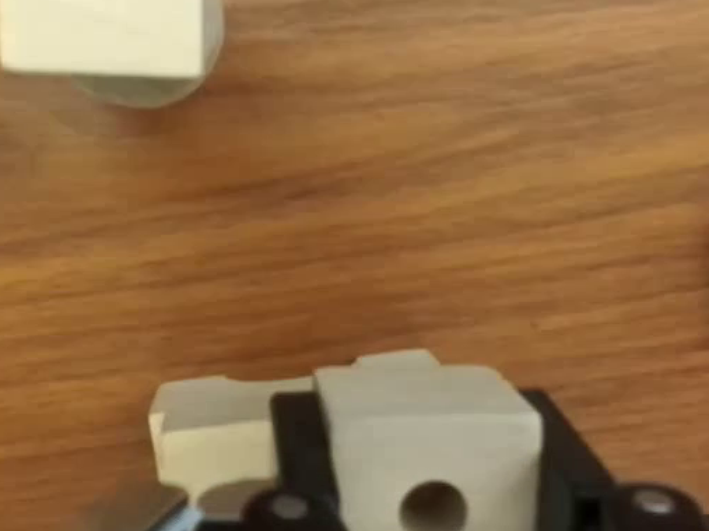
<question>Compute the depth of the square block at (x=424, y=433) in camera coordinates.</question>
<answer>That's 15cm.</answer>
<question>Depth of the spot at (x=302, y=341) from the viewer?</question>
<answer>I'd estimate 23cm.</answer>
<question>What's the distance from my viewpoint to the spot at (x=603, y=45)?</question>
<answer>Approximately 23cm.</answer>
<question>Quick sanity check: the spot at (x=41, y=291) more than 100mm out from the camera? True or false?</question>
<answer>true</answer>
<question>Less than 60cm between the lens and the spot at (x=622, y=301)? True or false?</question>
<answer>true</answer>
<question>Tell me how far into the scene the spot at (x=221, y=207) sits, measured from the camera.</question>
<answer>22cm from the camera.</answer>
